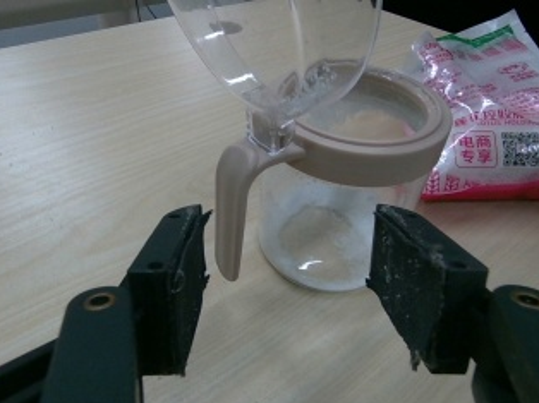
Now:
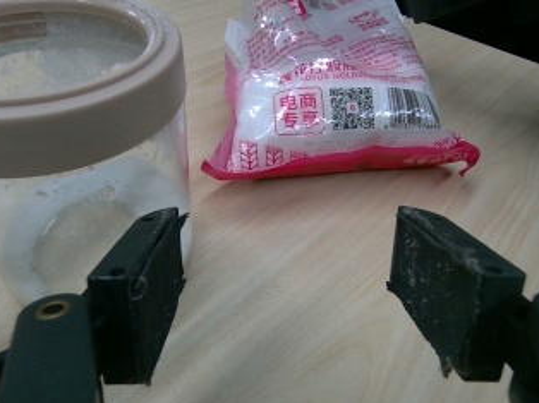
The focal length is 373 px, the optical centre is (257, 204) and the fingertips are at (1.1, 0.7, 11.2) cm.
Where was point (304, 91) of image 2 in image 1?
[480, 134]
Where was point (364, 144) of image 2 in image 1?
[528, 178]
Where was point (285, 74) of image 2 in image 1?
[460, 118]
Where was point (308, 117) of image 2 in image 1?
[483, 154]
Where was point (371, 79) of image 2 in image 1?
[537, 126]
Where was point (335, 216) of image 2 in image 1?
[499, 235]
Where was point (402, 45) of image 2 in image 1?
out of view
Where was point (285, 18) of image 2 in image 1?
[454, 72]
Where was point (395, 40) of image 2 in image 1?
out of view
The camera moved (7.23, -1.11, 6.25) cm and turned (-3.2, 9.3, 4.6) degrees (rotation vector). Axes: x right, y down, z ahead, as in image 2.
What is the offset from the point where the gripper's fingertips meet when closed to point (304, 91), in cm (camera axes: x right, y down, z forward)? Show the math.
In image 1: (480, 134)
Lens distortion: small
With the camera's turn undone = (480, 134) rotated by (3.2, -9.3, -4.6) degrees = (400, 104)
Disparity in x = 400 - 304 = 96 px
Pixels from centre = 400 - 257 = 143 px
Depth = (focal length · move right - pixels from centre · move ahead) / disparity = (373 · 7.23 - 143 · 6.25) / 96 = (2696.79 - 893.75) / 96 = 1803.04 / 96 = 18.8 cm
Right of the camera = (x - centre x) · depth / focal length = (304 - 257) · 18.8 / 373 = 2.4 cm
Down from the camera = (y - centre y) · depth / focal length = (91 - 204) · 18.8 / 373 = -5.7 cm
Offset = (right, down, depth) - fingertips = (2.4, -5.7, 18.8) - (1.1, 0.7, 11.2) = (1.3, -6.4, 7.6) cm
Would the fingertips close on that exact spot? no
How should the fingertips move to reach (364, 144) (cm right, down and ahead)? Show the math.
In image 1: (528, 178)
Lens distortion: small
With the camera's turn undone = (528, 178) rotated by (3.2, -9.3, -4.6) degrees = (443, 143)
Disparity in x = 443 - 364 = 79 px
Pixels from centre = 443 - 257 = 186 px
Depth = (focal length · move right - pixels from centre · move ahead) / disparity = (373 · 7.23 - 186 · 6.25) / 79 = (2696.79 - 1162.5) / 79 = 1534.29 / 79 = 19.4 cm
Right of the camera = (x - centre x) · depth / focal length = (364 - 257) · 19.4 / 373 = 5.6 cm
Down from the camera = (y - centre y) · depth / focal length = (144 - 204) · 19.4 / 373 = -3.1 cm
Offset = (right, down, depth) - fingertips = (5.6, -3.1, 19.4) - (1.1, 0.7, 11.2) = (4.5, -3.8, 8.2) cm
Would the fingertips close on that exact spot? no
